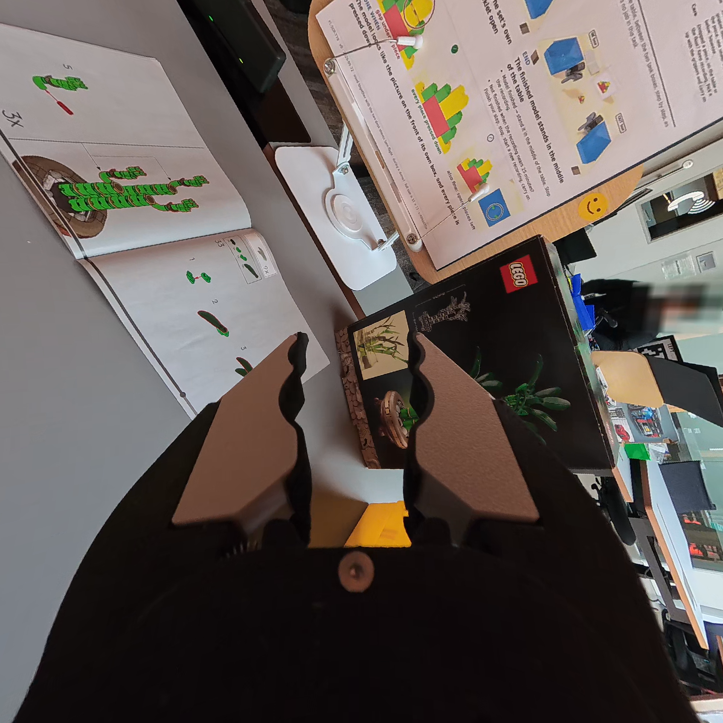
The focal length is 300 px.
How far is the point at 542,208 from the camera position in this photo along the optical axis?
1.044 feet

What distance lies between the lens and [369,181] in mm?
1858

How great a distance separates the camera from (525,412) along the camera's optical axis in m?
0.26

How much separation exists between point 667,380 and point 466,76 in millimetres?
1643

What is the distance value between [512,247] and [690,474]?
3.47 m

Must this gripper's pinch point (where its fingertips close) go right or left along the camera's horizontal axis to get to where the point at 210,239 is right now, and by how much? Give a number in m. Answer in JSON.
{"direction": "left", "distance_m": 0.160}

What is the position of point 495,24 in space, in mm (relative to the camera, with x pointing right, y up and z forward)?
(123, 310, 279)

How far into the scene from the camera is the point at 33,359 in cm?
21.6

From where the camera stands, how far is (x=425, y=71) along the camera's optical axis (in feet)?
1.00

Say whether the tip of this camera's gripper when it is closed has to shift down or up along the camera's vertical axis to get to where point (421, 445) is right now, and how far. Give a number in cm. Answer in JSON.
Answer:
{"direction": "down", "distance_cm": 3.5}

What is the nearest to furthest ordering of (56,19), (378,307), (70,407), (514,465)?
(514,465) → (70,407) → (56,19) → (378,307)

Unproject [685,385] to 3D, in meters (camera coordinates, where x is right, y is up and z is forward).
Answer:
(1.341, -0.099, 1.257)

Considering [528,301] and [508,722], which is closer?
[508,722]

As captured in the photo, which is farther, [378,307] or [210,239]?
[378,307]

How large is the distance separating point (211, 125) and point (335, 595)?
481mm

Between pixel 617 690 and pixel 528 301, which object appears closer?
pixel 617 690

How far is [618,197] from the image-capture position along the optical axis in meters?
0.30

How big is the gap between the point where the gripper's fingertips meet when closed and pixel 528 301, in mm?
179

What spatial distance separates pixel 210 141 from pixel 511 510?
0.46 m

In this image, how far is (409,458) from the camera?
75mm

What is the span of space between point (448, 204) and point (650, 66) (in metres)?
0.19

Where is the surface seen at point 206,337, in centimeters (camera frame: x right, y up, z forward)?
(-15.4, 2.4, 30.1)

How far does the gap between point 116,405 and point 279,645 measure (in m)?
0.27

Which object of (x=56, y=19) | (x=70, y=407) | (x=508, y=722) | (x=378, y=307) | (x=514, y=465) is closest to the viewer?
(x=508, y=722)

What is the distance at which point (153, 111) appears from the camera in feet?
1.04

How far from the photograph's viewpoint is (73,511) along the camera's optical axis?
213mm

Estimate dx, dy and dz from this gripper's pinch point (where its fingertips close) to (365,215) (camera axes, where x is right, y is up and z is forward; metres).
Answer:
(0.008, 0.241, 0.373)
